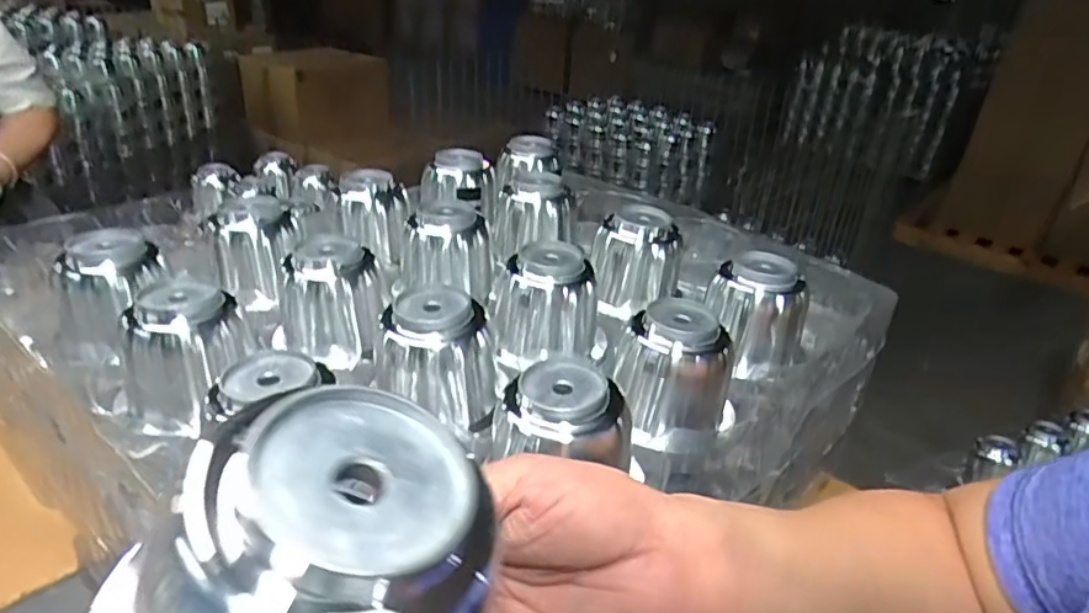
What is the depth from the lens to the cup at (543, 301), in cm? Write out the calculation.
Edge pixels: (542, 240), (542, 359)
True span across the line of sight ≈ 8.5 cm
Apparent span = 359 - 240 = 119 px
Focal length ≈ 700 px
Distance from the camera = focal length * true span / apparent span = 700 * 8.5 / 119 = 50.0 cm
